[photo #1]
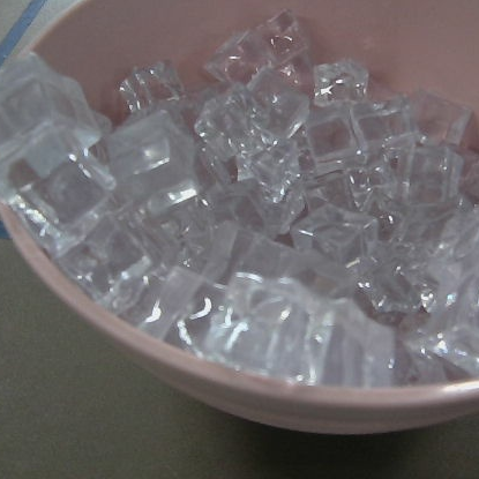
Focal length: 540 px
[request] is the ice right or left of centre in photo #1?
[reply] left
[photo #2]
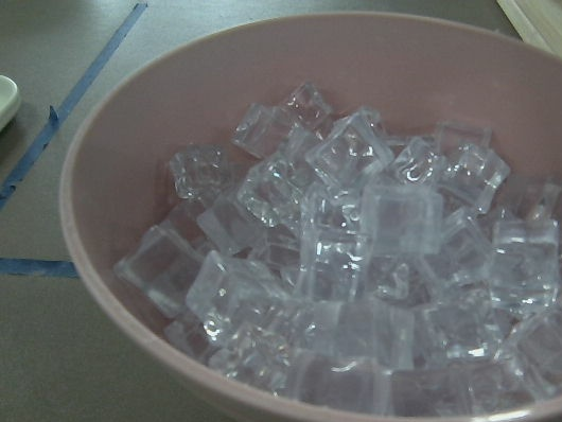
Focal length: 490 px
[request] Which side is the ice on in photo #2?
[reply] right
